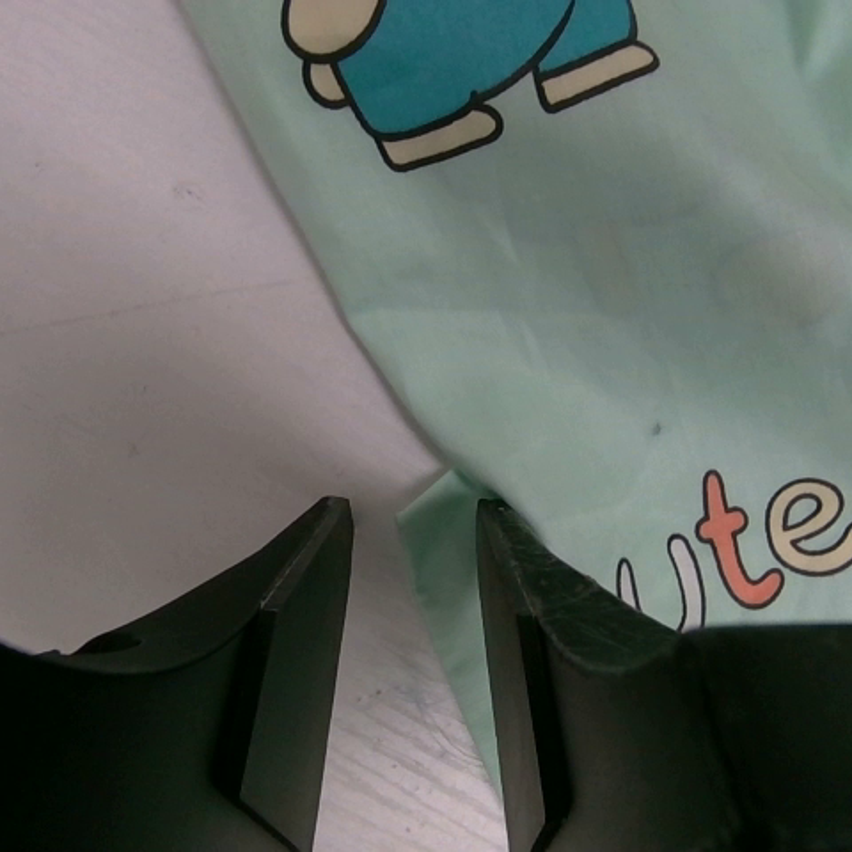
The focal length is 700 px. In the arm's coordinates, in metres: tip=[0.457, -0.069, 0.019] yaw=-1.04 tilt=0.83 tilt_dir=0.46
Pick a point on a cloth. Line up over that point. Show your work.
Cloth: at (664, 258)
Where the gripper would land: (410, 510)
Offset right in the image ≈ 0.055 m
Offset up in the image ≈ 0.054 m
Image right, in the arm's axes = (cos(yaw), sin(yaw)) = (cos(-1.04), sin(-1.04)) = (0.506, -0.862)
Image up, in the arm's axes = (-sin(yaw), cos(yaw)) = (0.862, 0.506)
Move = offset right × image right + offset up × image up = 0.055 × (0.506, -0.862) + 0.054 × (0.862, 0.506) = (0.074, -0.020) m
New position = tip + move = (0.457, -0.069) + (0.074, -0.020) = (0.531, -0.089) m
Distance to move = √(0.074² + (-0.020)²) = 0.077 m
Lined up already (within 0.02 m)? 0.077 ≥ 0.02, so no
